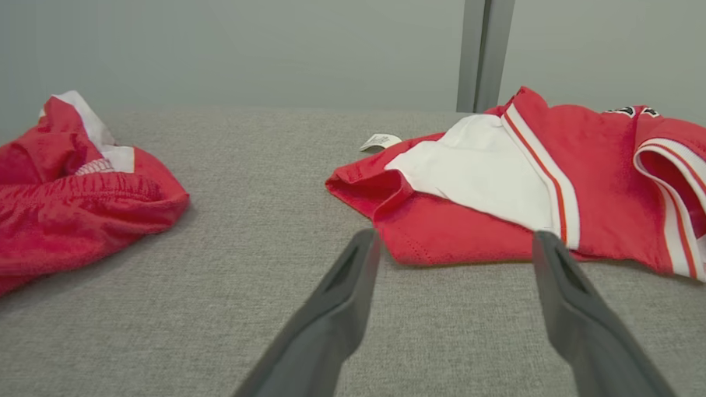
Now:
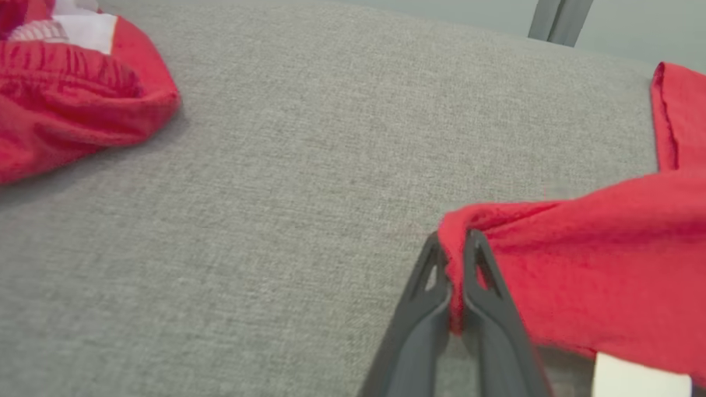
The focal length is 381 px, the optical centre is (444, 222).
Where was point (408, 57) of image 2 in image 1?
[348, 143]
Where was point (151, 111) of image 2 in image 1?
[174, 207]
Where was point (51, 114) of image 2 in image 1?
[111, 216]
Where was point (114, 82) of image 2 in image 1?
[147, 192]
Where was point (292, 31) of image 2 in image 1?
[260, 138]
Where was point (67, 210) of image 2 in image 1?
[125, 277]
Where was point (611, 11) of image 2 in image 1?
[518, 76]
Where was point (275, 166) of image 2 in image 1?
[261, 230]
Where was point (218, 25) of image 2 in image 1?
[205, 141]
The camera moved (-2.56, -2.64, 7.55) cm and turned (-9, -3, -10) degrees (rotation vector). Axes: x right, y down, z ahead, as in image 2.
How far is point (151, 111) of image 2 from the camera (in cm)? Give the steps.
In image 1: (174, 207)
Lens distortion: too large to triangulate
Depth: about 14.2 cm
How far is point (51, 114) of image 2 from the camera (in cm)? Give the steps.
In image 1: (111, 216)
Lens distortion: too large to triangulate
Depth: about 12.4 cm
